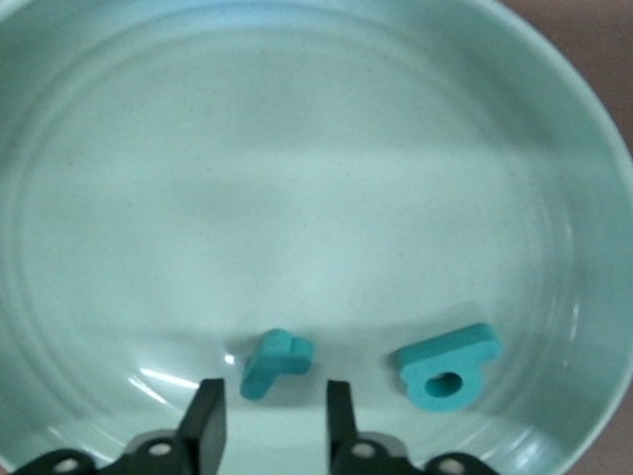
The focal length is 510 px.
Input: Would you say the spot at (17, 139) or the spot at (95, 397) is farther from the camera?
Output: the spot at (95, 397)
Input: How far are the spot at (58, 249) and the spot at (17, 139) from each other? Roughly is fine.
Output: roughly 3 cm
Input: What is the distance between the spot at (246, 301) and the spot at (599, 27), measured point to point? Roughly is fine.
Output: roughly 12 cm
Input: How far does the spot at (599, 27) lie from the point of view of this shot? Roughly is fine.
Output: roughly 12 cm
